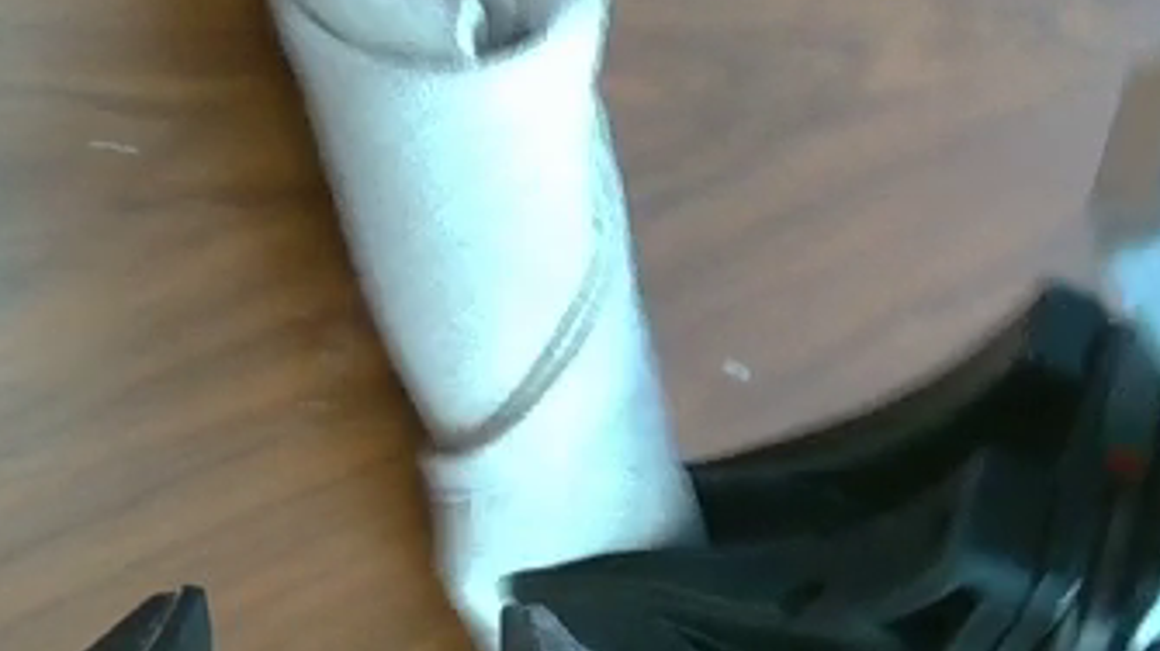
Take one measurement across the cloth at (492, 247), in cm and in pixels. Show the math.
Actual span ≈ 4.9 cm
Opposite edges: (365, 286), (624, 208)
Apparent span = √((624 - 365)² + (286 - 208)²) = 270 px
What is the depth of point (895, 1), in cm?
37.6
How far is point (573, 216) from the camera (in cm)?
23.4
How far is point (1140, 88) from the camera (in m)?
0.175
